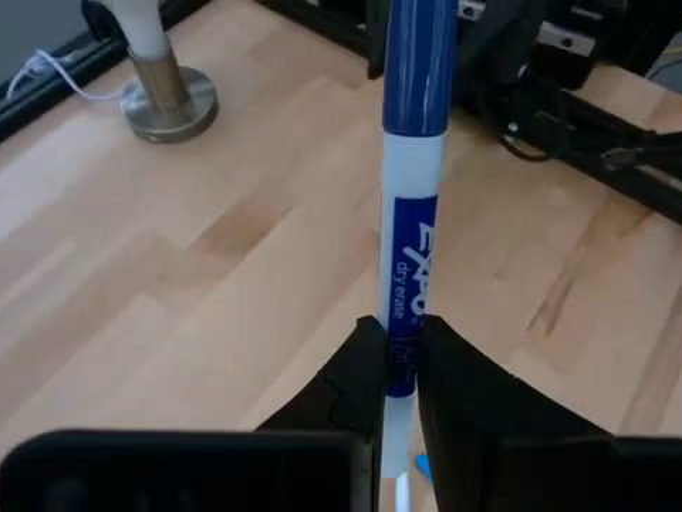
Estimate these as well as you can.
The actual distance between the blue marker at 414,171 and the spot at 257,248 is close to 14.0 in.
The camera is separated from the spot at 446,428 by 2.4 in.
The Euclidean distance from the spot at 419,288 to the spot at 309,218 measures 14.1 in.
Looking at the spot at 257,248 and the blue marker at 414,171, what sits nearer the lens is the blue marker at 414,171.
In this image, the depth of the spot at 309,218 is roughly 17.7 in.
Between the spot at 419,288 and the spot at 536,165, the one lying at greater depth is the spot at 536,165.
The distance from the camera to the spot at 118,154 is 18.9 in.
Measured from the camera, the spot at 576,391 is 14.3 in away.
